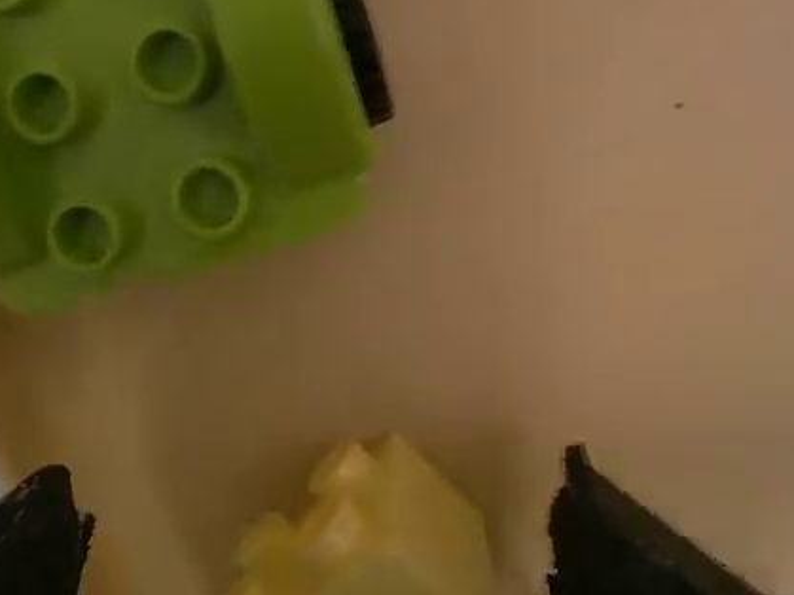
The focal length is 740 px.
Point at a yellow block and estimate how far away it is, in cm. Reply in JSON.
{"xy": [383, 584], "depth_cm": 9.1}
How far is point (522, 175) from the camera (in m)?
0.103
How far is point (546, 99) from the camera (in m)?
0.101
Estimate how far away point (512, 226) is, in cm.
10.5
